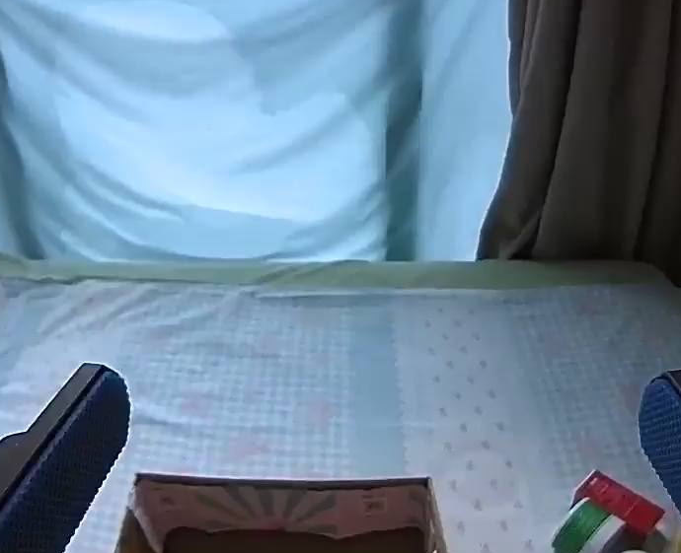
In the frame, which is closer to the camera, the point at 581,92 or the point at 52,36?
the point at 581,92

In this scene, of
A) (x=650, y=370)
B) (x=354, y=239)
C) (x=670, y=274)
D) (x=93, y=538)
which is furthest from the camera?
(x=354, y=239)

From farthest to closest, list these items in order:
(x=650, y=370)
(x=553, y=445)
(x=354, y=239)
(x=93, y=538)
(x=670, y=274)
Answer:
(x=354, y=239), (x=670, y=274), (x=650, y=370), (x=553, y=445), (x=93, y=538)

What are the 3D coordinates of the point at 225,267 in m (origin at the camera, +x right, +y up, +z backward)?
(-0.209, 0.014, -1.094)

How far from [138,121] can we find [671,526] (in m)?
1.180

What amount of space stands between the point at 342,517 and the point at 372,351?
1.055 ft

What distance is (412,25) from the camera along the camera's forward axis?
106.3 centimetres

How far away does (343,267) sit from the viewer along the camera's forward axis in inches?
42.76

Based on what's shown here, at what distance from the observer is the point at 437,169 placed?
1233 mm

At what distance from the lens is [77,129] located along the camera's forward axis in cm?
121.4

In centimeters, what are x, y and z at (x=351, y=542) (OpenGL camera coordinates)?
(0.8, -30.3, -64.4)

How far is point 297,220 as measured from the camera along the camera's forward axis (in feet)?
4.364

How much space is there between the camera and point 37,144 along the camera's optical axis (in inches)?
48.93

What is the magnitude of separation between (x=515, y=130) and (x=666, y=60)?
0.960ft

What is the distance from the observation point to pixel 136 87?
115.0cm

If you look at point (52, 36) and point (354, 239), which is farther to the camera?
point (354, 239)

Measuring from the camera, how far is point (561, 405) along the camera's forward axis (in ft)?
2.589

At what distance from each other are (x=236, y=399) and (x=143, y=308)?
0.901ft

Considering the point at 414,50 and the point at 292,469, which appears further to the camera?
the point at 414,50

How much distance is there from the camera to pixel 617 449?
0.714 m

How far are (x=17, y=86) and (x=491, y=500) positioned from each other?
1217 millimetres

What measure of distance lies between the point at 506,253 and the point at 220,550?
2.473 feet

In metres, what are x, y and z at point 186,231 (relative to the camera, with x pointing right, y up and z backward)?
(-0.352, 0.098, -1.354)
